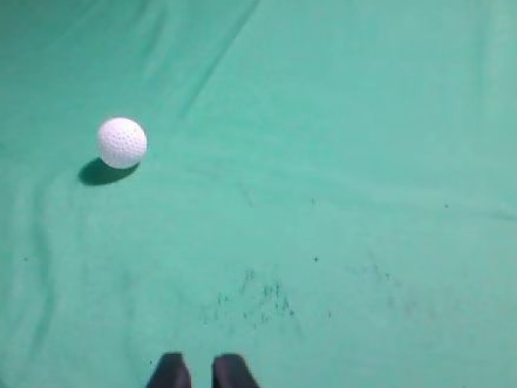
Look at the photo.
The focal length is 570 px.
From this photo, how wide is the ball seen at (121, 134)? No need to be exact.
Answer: 4 cm.
